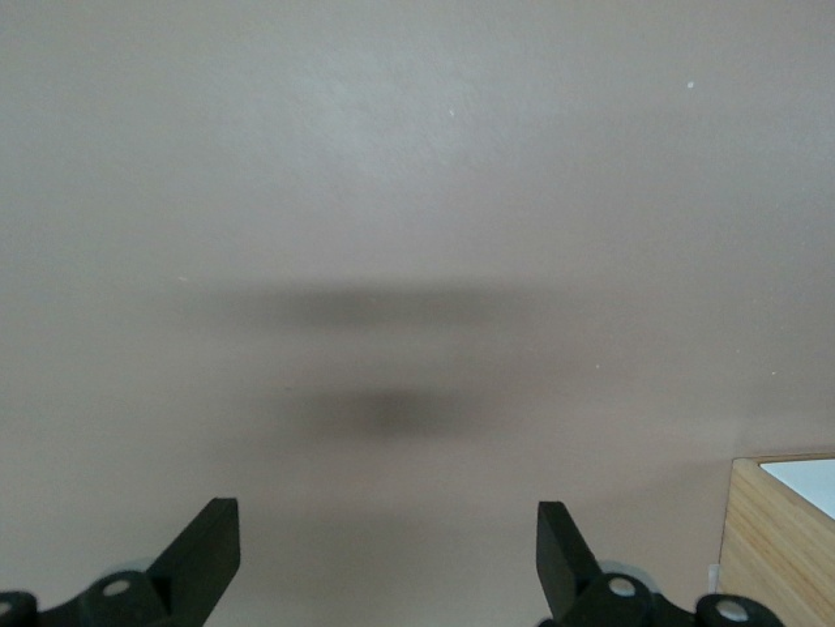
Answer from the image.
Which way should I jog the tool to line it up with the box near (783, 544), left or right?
right
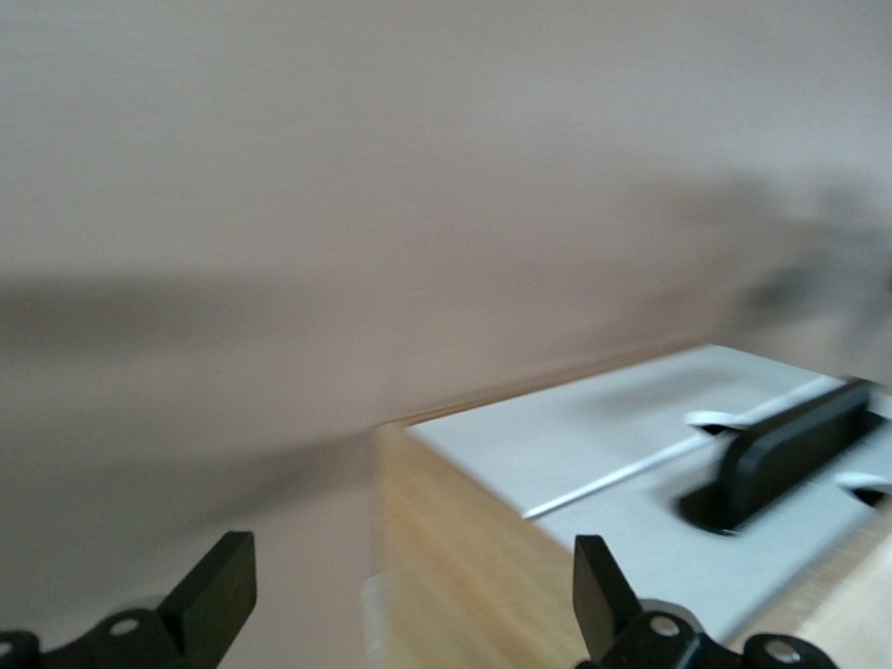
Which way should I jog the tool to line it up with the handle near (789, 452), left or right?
right
